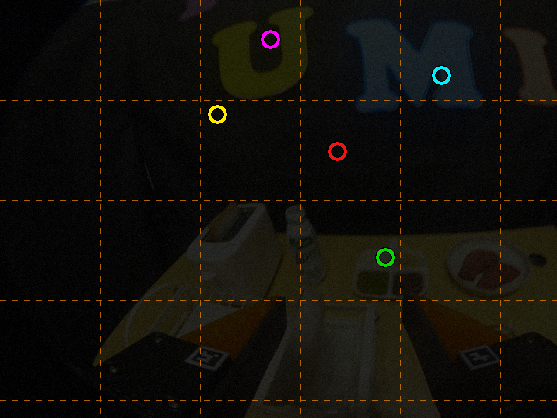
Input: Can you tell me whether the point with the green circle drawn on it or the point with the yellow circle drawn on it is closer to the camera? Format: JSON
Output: {"estimate": "point with the green circle drawn on it"}
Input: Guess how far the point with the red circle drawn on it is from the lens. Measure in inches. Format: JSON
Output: {"estimate_in": 23.4}
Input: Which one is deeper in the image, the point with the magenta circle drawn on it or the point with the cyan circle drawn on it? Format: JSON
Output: {"estimate": "point with the magenta circle drawn on it"}
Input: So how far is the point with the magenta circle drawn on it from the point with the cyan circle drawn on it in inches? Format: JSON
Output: {"estimate_in": 18.0}
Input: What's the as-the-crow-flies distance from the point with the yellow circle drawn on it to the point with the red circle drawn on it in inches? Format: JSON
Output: {"estimate_in": 14.7}
